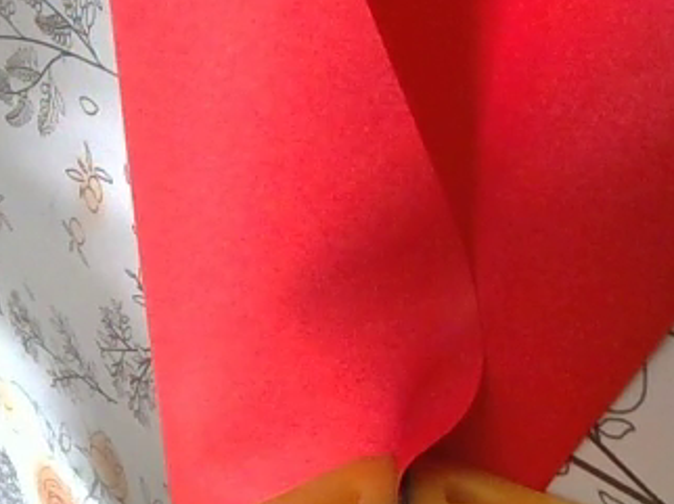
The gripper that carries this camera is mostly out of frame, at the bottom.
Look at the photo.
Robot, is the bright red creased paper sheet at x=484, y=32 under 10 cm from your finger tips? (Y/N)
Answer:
Y
